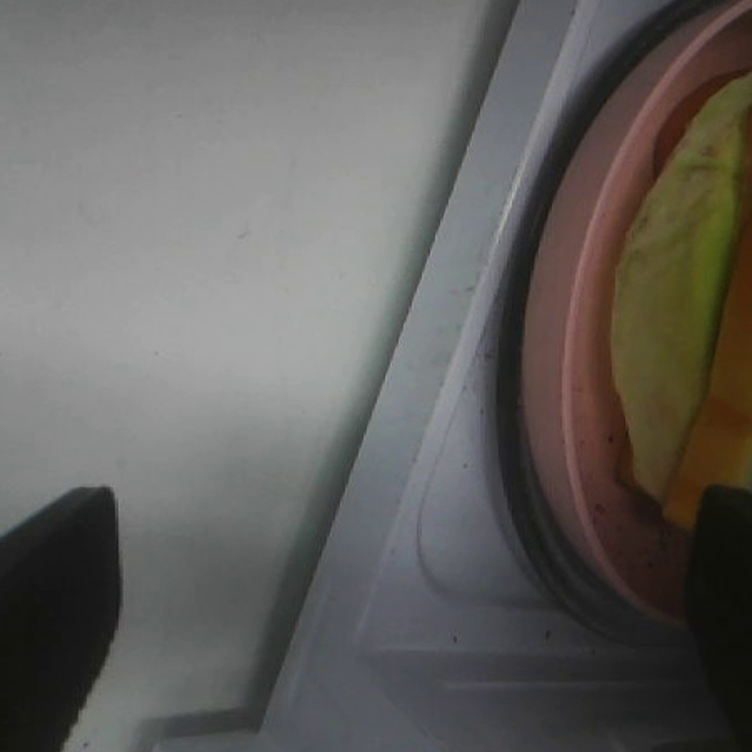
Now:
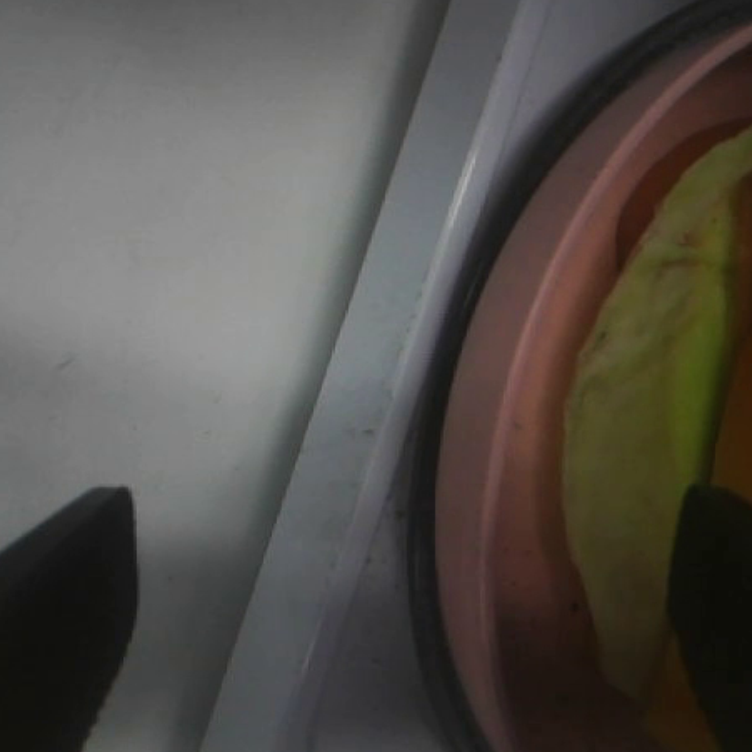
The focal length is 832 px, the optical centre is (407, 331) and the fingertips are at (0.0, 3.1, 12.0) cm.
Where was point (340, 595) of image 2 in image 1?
[443, 411]
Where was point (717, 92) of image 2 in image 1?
[732, 45]
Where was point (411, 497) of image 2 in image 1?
[498, 344]
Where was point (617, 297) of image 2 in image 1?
[656, 191]
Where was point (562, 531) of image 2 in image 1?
[609, 368]
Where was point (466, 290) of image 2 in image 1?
[546, 186]
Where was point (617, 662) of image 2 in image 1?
[646, 471]
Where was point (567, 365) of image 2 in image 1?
[618, 244]
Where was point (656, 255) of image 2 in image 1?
[685, 161]
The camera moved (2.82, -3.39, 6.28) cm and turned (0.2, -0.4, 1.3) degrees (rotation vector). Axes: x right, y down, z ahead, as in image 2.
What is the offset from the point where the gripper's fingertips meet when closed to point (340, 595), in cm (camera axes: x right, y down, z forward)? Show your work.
Match in image 1: (443, 411)
Lens distortion: small
Without the rotation = (443, 411) rotated by (-0.2, 0.4, -1.3) degrees = (451, 413)
Shift in y = 413 - 595 = -182 px
Pixels from centre = 413 - 331 = 82 px
Depth = (focal length · move down - pixels from centre · move ahead) / shift = (832 · (-3.39) - 82 · 6.28) / (-182) = (-2820.48 - 514.96) / (-182) = -3335.44 / (-182) = 18.3 cm
Right of the camera = (x - centre x) · depth / focal length = (340 - 407) · 18.3 / 832 = -1.5 cm
Down from the camera = (y - centre y) · depth / focal length = (595 - 331) · 18.3 / 832 = 5.8 cm
Offset = (right, down, depth) - fingertips = (-1.5, 5.8, 18.3) - (0.0, 3.1, 12.0) = (-1.5, 2.7, 6.3) cm
If I closed now, would that point be between the fingertips? no
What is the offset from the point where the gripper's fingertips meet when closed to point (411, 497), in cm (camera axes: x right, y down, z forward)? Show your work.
Match in image 1: (498, 344)
Lens distortion: small
Without the rotation = (498, 344) rotated by (-0.2, 0.4, -1.3) degrees = (504, 345)
Shift in y = 345 - 497 = -152 px
Pixels from centre = 345 - 331 = 14 px
Depth = (focal length · move down - pixels from centre · move ahead) / shift = (832 · (-3.39) - 14 · 6.28) / (-152) = (-2820.48 - 87.92) / (-152) = -2908.4 / (-152) = 19.1 cm
Right of the camera = (x - centre x) · depth / focal length = (411 - 407) · 19.1 / 832 = 0.1 cm
Down from the camera = (y - centre y) · depth / focal length = (497 - 331) · 19.1 / 832 = 3.8 cm
Offset = (right, down, depth) - fingertips = (0.1, 3.8, 19.1) - (0.0, 3.1, 12.0) = (0.1, 0.7, 7.1) cm
If I closed now, would that point be between the fingertips? no
